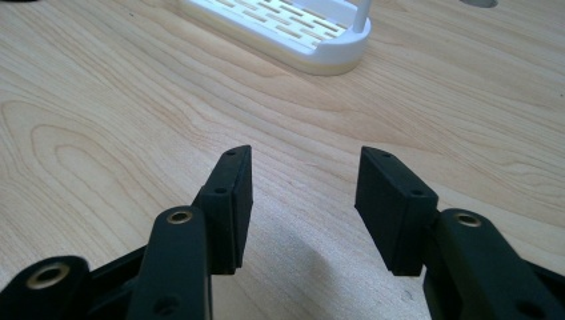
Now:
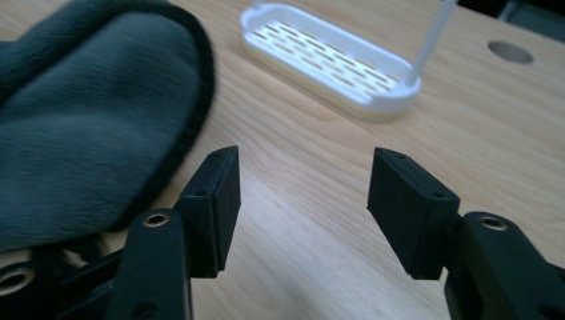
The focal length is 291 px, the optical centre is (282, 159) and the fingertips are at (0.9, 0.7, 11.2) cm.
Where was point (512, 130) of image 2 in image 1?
[471, 74]
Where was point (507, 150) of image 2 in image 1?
[465, 95]
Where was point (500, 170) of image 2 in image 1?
[457, 116]
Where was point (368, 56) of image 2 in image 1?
[318, 6]
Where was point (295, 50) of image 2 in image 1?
[237, 3]
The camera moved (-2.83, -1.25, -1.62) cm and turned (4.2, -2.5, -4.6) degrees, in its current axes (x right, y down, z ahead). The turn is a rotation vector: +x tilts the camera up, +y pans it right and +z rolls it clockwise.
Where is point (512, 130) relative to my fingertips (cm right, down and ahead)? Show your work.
Same point in image 1: (471, 74)
Lens distortion: small
Corrected for the turn = (471, 74) rotated by (-4.2, 2.5, 4.6) degrees = (492, 111)
Shift in x = 492 - 512 = -20 px
Pixels from centre = 492 - 282 = 210 px
Depth = (focal length · move right - pixels from centre · move ahead) / shift = (291 · (-2.83) - 210 · (-1.62)) / (-20) = (-823.53 - (-340.2)) / (-20) = -483.33 / (-20) = 24.2 cm
Right of the camera ≈ 19.4 cm
Down from the camera ≈ -2.5 cm
From the fingertips = (right, down, depth) - fingertips = (19.4, -2.5, 24.2) - (0.9, 0.7, 11.2) = (18.5, -3.2, 13.0) cm
Is that point where the fingertips would close? no
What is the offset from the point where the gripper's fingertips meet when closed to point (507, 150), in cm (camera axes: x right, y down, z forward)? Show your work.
Same point in image 1: (465, 95)
Lens distortion: small
Corrected for the turn = (465, 95) rotated by (-4.2, 2.5, 4.6) degrees = (485, 131)
Shift in x = 485 - 507 = -22 px
Pixels from centre = 485 - 282 = 203 px
Depth = (focal length · move right - pixels from centre · move ahead) / shift = (291 · (-2.83) - 203 · (-1.62)) / (-22) = (-823.53 - (-328.86)) / (-22) = -494.67 / (-22) = 22.5 cm
Right of the camera ≈ 17.6 cm
Down from the camera ≈ -0.8 cm
From the fingertips = (right, down, depth) - fingertips = (17.6, -0.8, 22.5) - (0.9, 0.7, 11.2) = (16.7, -1.5, 11.3) cm
Is that point where the fingertips would close? no
